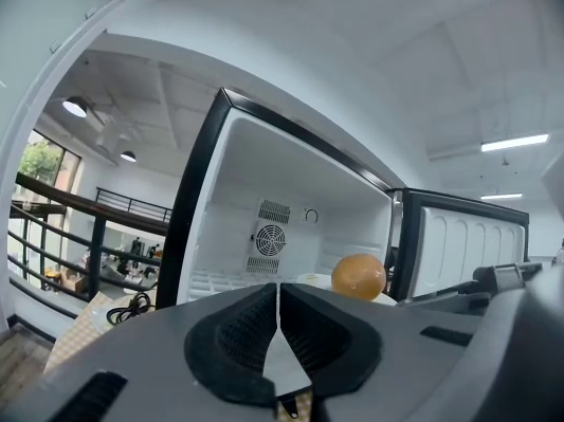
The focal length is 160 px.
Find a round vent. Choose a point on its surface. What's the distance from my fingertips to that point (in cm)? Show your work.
Where the fingertips would meet: at (288, 279), depth: about 11.0 cm
Round vent: at (270, 241), depth: about 40.4 cm
Forward = object depth - fingertip depth = 40.4 - 11.0 = 29.4 cm
Right of the fingertips: about -2.6 cm
Down from the fingertips: about 3.8 cm
Total distance = sqrt(forward^2 + right^2 + down^2) = sqrt(29.4^2 + (-2.6)^2 + 3.8^2) = 29.8 cm
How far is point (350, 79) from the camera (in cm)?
158.1
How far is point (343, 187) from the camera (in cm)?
31.6
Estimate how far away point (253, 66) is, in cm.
100.2
